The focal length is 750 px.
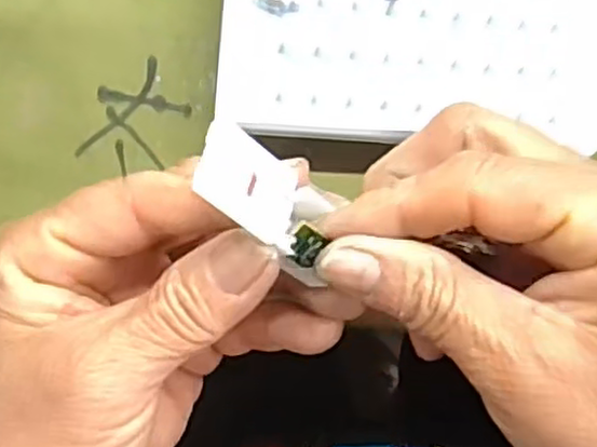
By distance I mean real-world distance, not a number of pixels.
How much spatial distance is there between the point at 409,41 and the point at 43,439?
162 mm

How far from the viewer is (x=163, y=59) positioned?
259 mm

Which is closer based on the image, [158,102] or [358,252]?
[358,252]

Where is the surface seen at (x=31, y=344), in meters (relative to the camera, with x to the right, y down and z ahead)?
(-0.065, 0.030, 0.190)

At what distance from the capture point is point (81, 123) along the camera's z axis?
255mm

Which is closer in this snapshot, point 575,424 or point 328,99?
point 575,424

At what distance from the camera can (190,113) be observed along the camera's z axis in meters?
0.260

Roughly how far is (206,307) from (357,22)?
114 mm

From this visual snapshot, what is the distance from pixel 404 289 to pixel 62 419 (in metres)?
0.086

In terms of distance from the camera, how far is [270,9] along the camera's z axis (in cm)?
24.4

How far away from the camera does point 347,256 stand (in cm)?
17.9

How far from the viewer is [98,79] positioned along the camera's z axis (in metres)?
0.257

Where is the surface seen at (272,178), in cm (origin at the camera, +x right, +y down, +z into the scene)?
(-0.6, -1.1, 18.4)

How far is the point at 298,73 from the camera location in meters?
0.246

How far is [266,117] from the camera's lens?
0.243 metres

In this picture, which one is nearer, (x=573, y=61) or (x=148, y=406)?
(x=148, y=406)

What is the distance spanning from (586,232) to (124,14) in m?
0.172

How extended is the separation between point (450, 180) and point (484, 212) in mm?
11

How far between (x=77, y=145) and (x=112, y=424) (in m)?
0.106

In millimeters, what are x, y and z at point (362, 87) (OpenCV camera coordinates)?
(21, -45, 248)

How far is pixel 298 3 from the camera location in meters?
0.246

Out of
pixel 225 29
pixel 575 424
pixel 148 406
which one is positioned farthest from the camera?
pixel 225 29

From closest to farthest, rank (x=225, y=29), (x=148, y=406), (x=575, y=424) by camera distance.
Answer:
(x=575, y=424), (x=148, y=406), (x=225, y=29)
